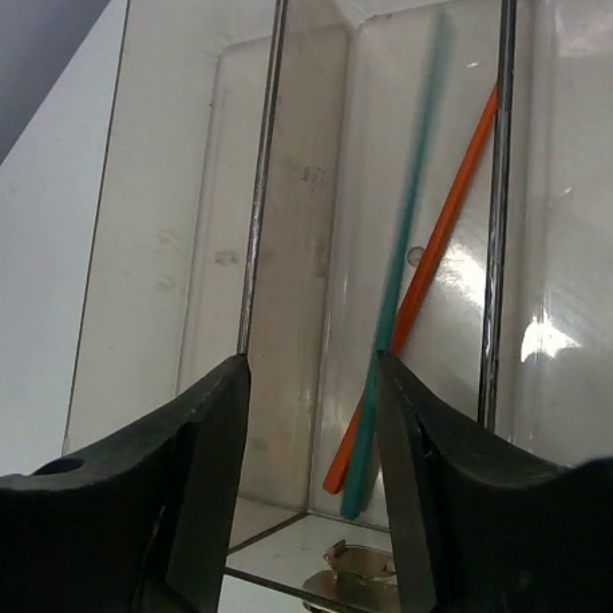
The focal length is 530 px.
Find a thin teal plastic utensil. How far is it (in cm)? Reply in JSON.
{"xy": [439, 50], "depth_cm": 22.4}
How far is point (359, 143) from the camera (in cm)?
23.3
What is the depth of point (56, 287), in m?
0.306
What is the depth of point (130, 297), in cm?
22.9
